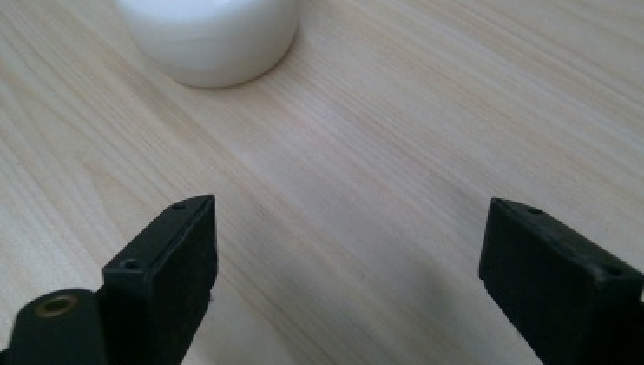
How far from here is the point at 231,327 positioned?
116mm

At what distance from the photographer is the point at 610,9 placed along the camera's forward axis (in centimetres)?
16.4

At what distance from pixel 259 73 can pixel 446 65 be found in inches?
2.94

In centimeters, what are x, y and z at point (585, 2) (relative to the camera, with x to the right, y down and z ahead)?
(11.3, -7.7, 16.6)

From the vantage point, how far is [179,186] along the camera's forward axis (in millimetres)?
133

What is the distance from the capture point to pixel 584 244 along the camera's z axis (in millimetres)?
70

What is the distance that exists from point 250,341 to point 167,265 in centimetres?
6.0

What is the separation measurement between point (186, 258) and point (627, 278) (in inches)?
3.01

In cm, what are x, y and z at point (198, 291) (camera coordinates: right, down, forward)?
(-2.6, 2.3, 7.9)

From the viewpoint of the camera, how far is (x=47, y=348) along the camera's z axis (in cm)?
5.0

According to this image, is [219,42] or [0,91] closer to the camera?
[219,42]

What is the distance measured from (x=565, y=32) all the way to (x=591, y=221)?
8.2cm

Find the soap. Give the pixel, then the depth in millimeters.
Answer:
[212,30], 118 millimeters

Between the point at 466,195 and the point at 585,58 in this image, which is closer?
the point at 466,195

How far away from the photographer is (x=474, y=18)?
163mm

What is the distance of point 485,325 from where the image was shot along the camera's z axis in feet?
0.383

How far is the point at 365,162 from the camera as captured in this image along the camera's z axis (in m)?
0.137

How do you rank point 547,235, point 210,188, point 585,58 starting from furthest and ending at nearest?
1. point 585,58
2. point 210,188
3. point 547,235
